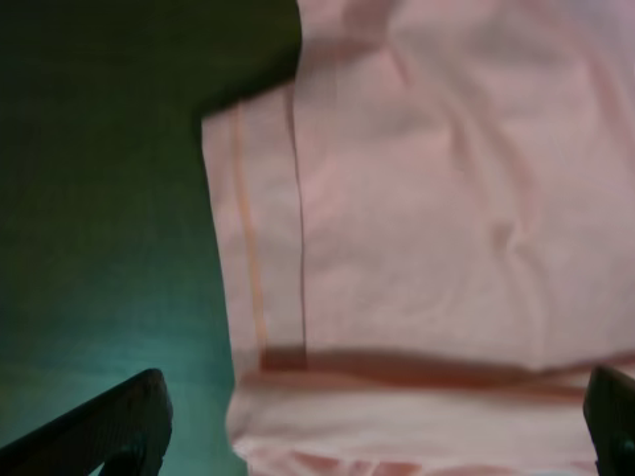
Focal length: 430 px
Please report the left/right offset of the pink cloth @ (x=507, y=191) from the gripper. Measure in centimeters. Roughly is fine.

6 to the right

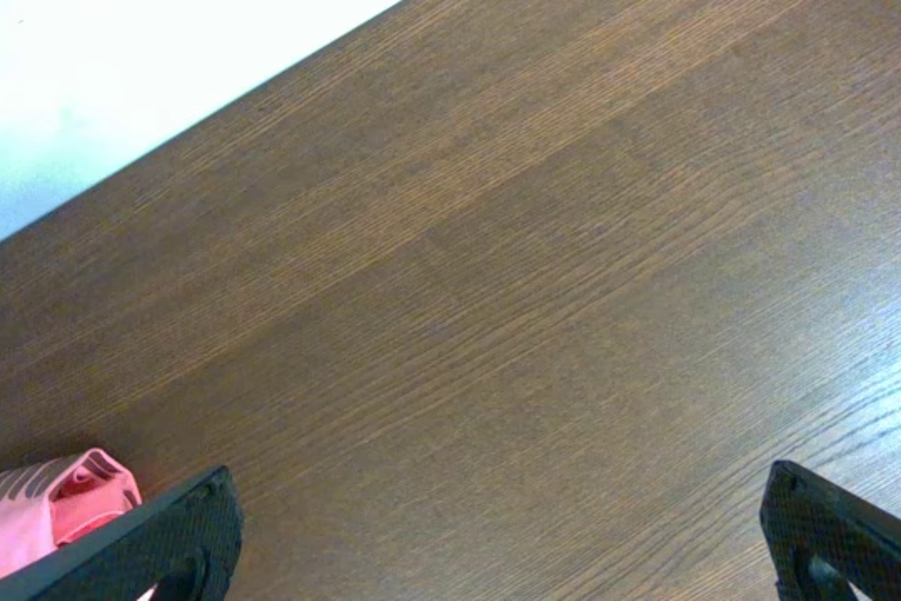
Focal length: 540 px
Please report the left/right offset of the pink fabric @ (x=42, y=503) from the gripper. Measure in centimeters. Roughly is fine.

26 to the left

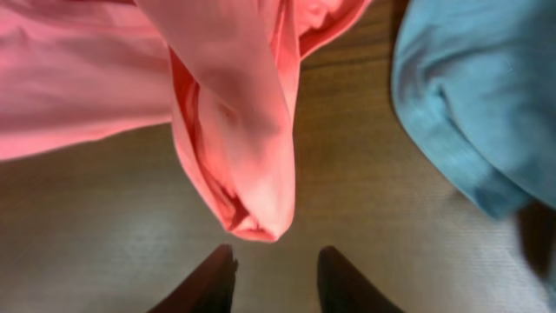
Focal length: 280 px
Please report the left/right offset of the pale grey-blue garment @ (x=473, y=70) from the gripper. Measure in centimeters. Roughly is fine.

10 to the right

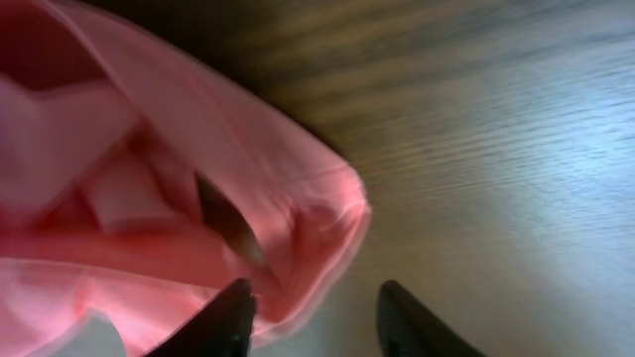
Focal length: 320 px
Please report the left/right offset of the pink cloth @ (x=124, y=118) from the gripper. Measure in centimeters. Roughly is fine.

7 to the left

